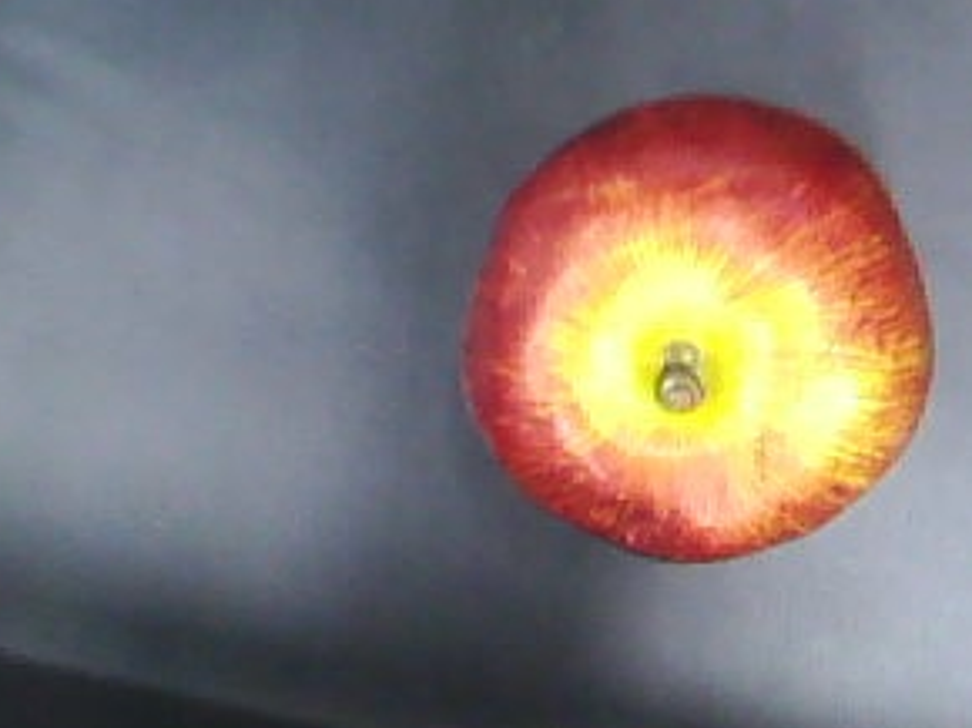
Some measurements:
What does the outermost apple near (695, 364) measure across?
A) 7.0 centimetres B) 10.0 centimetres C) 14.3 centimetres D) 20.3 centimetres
A

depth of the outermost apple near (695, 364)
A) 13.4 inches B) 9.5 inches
B

